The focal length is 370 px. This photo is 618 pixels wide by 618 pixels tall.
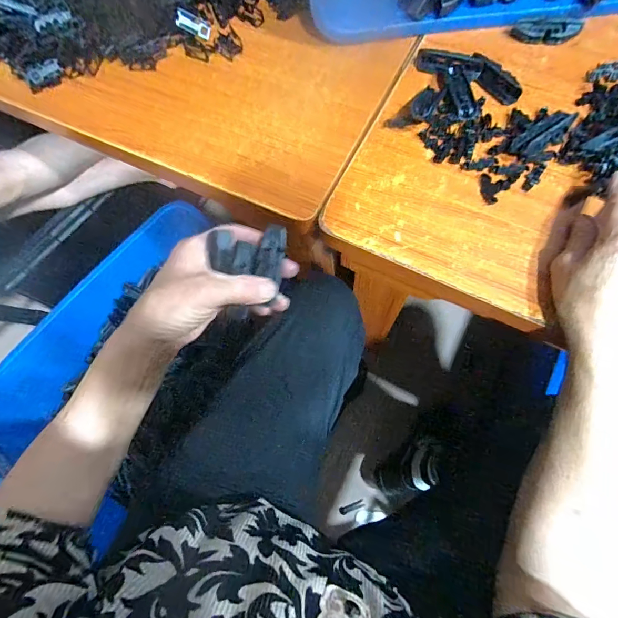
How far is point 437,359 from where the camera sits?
92.7 centimetres

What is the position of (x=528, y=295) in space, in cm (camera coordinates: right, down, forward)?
(19.9, -1.3, 33.4)

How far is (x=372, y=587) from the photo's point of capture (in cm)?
27.2

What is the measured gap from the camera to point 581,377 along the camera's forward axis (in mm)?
286

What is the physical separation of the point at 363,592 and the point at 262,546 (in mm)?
82

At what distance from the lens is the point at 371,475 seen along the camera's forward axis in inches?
33.41

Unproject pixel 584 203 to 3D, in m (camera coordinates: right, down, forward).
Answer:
(0.274, -0.105, 0.366)

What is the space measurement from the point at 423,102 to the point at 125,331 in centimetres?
38.9

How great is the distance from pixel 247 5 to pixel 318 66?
15.2 centimetres

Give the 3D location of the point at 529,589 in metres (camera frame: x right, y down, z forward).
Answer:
(0.172, 0.218, 0.287)

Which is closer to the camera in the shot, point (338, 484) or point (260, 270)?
point (260, 270)

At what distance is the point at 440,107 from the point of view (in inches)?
15.91

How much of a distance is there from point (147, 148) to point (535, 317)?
1.504 ft

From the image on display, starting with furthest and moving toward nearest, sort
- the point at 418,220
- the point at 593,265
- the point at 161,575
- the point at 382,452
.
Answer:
the point at 382,452 → the point at 418,220 → the point at 593,265 → the point at 161,575

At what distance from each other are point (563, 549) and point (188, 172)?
0.497 meters

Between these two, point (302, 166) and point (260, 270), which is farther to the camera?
point (302, 166)

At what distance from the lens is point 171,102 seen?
463 mm

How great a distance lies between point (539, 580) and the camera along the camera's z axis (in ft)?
0.927

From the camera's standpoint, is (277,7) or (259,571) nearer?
(259,571)

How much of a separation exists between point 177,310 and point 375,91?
0.345 metres

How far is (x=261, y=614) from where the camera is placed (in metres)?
0.209

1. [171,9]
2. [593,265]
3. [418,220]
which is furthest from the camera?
[171,9]

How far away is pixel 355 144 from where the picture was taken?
1.332ft
